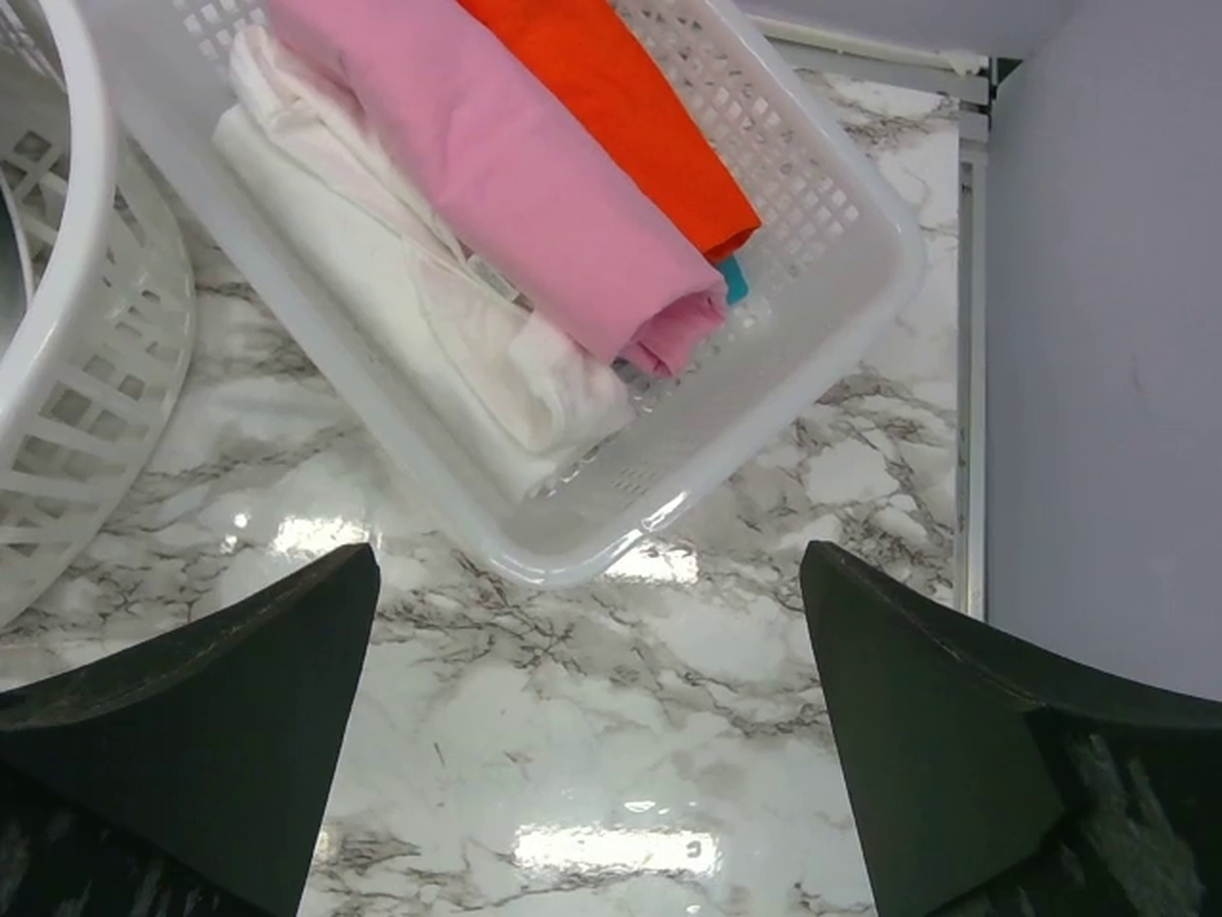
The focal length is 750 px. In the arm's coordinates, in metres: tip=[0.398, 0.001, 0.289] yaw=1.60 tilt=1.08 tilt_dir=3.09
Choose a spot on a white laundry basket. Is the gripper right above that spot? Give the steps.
White laundry basket: at (833, 262)
Spot straight below the gripper: (544, 592)
Gap right in the picture ≈ 0.152 m
Gap up in the picture ≈ 0.172 m
Picture right, in the arm's axes = (cos(yaw), sin(yaw)) = (cos(1.60), sin(1.60)) = (-0.029, 1.000)
Picture up, in the arm's axes = (-sin(yaw), cos(yaw)) = (-1.000, -0.029)
Move = gap right · picture right + gap up · picture up = 0.152 · (-0.029, 1.000) + 0.172 · (-1.000, -0.029) = (-0.176, 0.147) m
Goal = tip + move = (0.398, 0.001) + (-0.176, 0.147) = (0.222, 0.148) m
Length of the move = √((-0.176)² + 0.147²) = 0.229 m
Lined up (within 0.02 m)? 0.229 ≥ 0.02, so no
